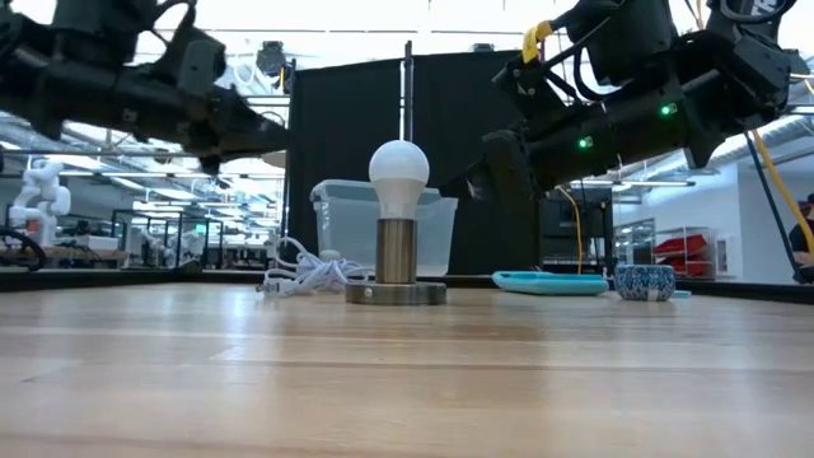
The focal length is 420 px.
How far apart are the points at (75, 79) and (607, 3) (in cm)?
42.4
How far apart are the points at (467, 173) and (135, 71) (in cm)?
30.5
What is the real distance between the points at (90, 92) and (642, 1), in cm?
43.8
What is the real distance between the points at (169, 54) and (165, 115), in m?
0.059
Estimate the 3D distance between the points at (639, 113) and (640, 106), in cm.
0.5
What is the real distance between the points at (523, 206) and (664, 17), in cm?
17.5
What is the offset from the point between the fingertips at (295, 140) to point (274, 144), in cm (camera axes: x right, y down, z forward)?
-1.7, 0.7, -1.6
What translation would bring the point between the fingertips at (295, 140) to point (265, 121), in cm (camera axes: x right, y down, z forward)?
-2.4, -1.4, -2.1
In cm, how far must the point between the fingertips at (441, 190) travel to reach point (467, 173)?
3.8
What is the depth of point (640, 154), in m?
0.315
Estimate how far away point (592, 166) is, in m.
0.325
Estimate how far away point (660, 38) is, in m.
0.296
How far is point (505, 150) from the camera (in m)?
0.283
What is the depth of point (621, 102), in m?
0.310
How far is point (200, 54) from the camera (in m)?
0.316
